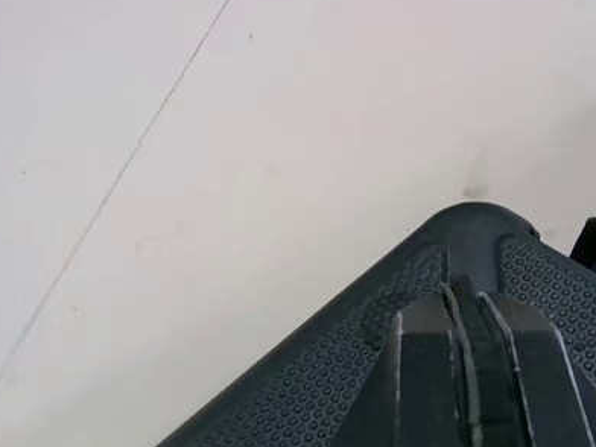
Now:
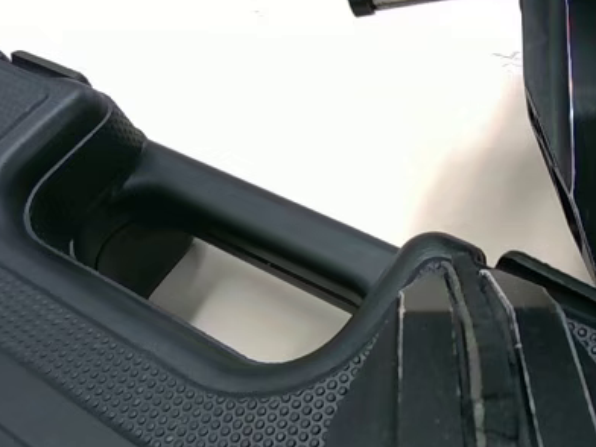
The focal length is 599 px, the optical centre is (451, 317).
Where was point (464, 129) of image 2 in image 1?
out of view
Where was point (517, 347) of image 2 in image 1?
on the gripper
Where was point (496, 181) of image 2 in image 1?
out of view
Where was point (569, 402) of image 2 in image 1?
on the gripper
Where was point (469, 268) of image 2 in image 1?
on the gripper
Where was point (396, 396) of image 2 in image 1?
on the gripper
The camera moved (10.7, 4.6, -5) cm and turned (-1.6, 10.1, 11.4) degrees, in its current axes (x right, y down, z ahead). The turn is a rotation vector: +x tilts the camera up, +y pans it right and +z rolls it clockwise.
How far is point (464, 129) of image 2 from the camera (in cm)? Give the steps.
In image 1: out of view, so can't triangulate
Depth: about 20.3 cm
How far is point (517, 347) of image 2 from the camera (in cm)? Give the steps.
In image 1: it moves with the camera, so can't triangulate
Depth: about 6.9 cm
